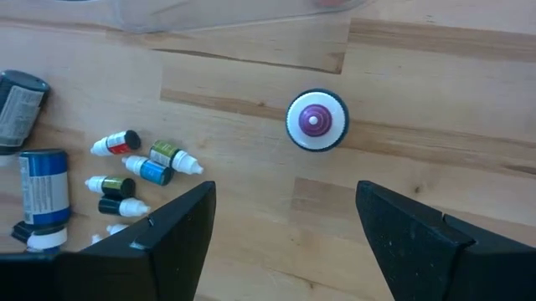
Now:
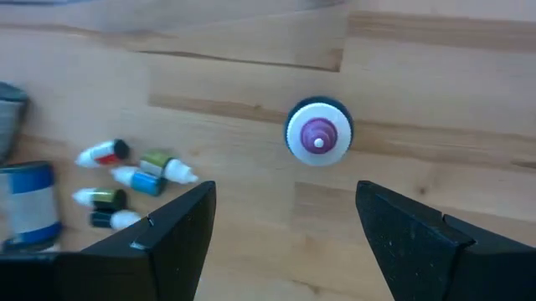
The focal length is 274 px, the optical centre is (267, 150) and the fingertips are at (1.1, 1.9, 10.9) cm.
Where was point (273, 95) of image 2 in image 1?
[277, 93]
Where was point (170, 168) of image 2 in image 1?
[177, 159]
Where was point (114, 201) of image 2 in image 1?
[123, 189]
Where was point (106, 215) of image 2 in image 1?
[115, 202]
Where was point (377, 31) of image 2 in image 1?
[378, 38]
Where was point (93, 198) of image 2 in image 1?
[103, 185]
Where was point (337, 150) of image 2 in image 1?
[331, 136]
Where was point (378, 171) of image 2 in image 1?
[375, 170]
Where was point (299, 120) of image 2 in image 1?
[298, 106]
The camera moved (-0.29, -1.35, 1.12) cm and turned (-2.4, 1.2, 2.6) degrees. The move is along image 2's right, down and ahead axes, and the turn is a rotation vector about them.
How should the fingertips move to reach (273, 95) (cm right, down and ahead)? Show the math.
Same point in image 1: (277, 93)
Lens distortion: small
Corrected for the turn = (277, 93) rotated by (2.4, -1.2, -2.6) degrees = (268, 81)
Parallax in y = 81 - 95 = -14 px
Pixels from centre = 81 - 150 = -69 px
Depth = (focal length × move down - pixels from centre × move ahead) / parallax = (274 × (-1.35) - (-69) × 1.12) / (-14) = (-369.9 - (-77.28)) / (-14) = -292.62 / (-14) = 20.9 cm
Right of the camera = (x - centre x) × depth / focal length = (273 - 267) × 20.9 / 274 = 0.5 cm
Down from the camera = (y - centre y) × depth / focal length = (95 - 150) × 20.9 / 274 = -4.2 cm
Offset = (right, down, depth) - fingertips = (0.5, -4.2, 20.9) - (1.1, 1.9, 10.9) = (-0.6, -6.1, 10.0) cm
Would closing now pinch that exact spot? no
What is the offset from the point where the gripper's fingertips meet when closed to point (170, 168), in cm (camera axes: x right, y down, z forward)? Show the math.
Same point in image 1: (177, 159)
Lens distortion: small
Corrected for the turn = (177, 159) rotated by (2.4, -1.2, -2.6) degrees = (171, 152)
Parallax in y = 152 - 168 = -16 px
Pixels from centre = 152 - 150 = 2 px
Depth = (focal length × move down - pixels from centre × move ahead) / parallax = (274 × (-1.35) - 2 × 1.12) / (-16) = (-369.9 - 2.24) / (-16) = -372.14 / (-16) = 23.3 cm
Right of the camera = (x - centre x) × depth / focal length = (170 - 267) × 23.3 / 274 = -8.2 cm
Down from the camera = (y - centre y) × depth / focal length = (168 - 150) × 23.3 / 274 = 1.5 cm
Offset = (right, down, depth) - fingertips = (-8.2, 1.5, 23.3) - (1.1, 1.9, 10.9) = (-9.3, -0.4, 12.4) cm
Would closing now pinch that exact spot? no
